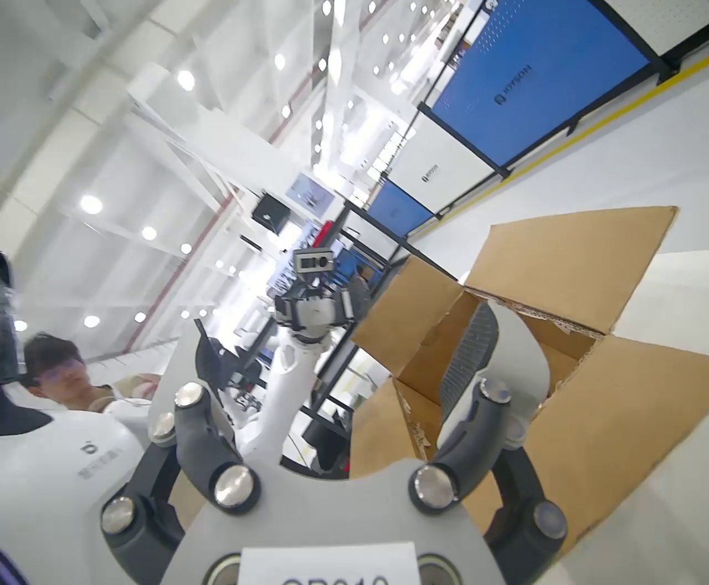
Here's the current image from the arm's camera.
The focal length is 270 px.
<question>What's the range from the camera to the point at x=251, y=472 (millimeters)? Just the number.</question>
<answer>60</answer>
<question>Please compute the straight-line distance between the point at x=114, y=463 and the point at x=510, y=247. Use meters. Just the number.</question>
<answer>0.640</answer>
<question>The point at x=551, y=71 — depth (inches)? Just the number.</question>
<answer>68.3</answer>
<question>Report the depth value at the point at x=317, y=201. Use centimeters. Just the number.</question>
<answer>379.8</answer>
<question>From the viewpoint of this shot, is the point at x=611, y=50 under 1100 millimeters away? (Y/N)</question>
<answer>N</answer>
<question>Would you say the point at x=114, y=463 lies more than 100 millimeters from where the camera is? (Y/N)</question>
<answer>Y</answer>
